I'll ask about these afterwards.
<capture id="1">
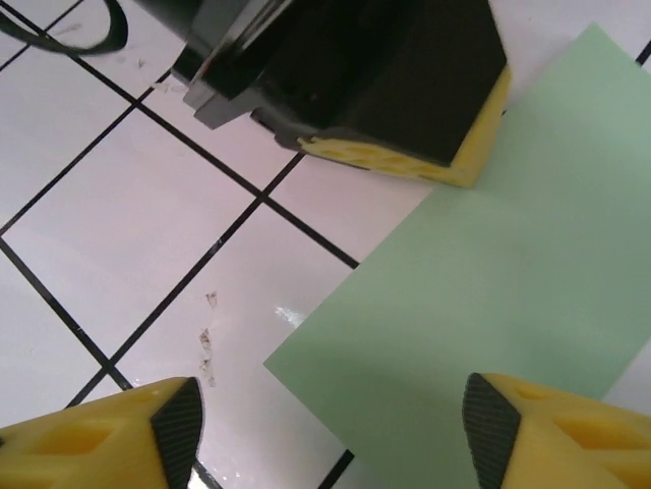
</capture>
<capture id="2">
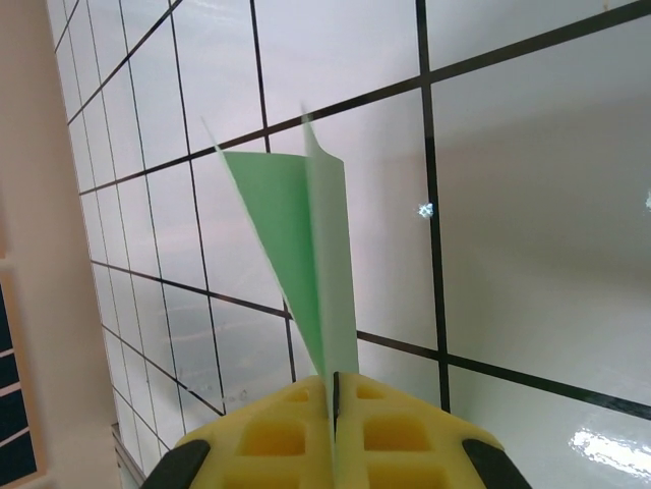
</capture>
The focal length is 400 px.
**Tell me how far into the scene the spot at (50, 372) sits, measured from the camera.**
61.3cm.

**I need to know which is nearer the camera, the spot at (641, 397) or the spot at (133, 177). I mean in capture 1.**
The spot at (641, 397).

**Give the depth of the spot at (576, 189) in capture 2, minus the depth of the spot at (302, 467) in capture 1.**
-3.9cm.

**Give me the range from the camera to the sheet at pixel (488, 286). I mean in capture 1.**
16.1cm.

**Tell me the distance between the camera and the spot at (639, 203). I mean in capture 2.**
9.9cm.

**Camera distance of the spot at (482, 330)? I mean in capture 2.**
13.6cm.

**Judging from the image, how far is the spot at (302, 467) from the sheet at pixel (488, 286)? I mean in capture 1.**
10.0cm.

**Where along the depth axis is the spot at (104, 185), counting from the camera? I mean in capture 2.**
48.0cm.

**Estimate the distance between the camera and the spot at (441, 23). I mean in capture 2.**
12.9cm.

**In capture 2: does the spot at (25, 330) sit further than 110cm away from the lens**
No.

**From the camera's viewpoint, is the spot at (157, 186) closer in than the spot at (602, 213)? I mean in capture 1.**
No.

